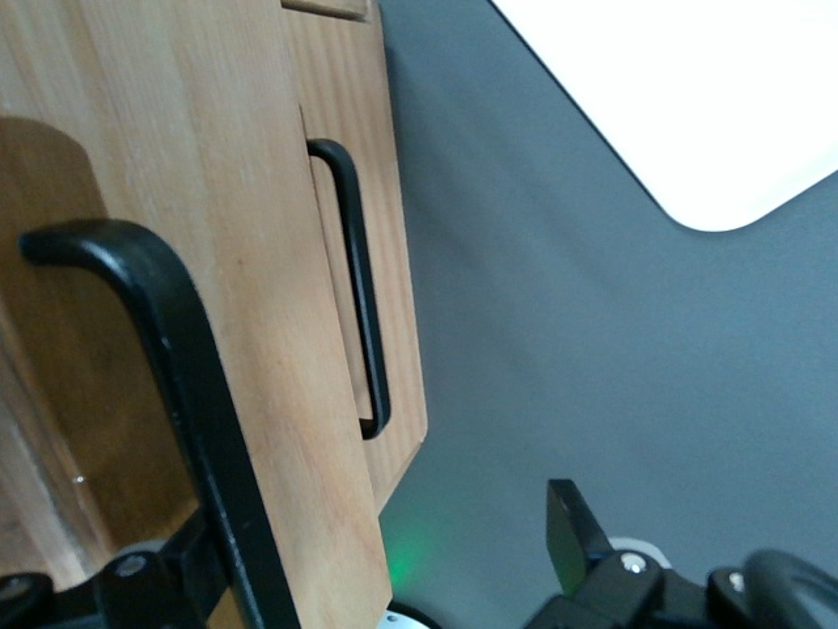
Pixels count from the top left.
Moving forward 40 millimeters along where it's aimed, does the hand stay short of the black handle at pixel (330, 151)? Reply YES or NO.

YES.

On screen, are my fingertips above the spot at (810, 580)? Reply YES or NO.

YES.

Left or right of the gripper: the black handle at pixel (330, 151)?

Left.

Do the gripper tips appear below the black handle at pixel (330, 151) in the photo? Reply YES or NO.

YES.

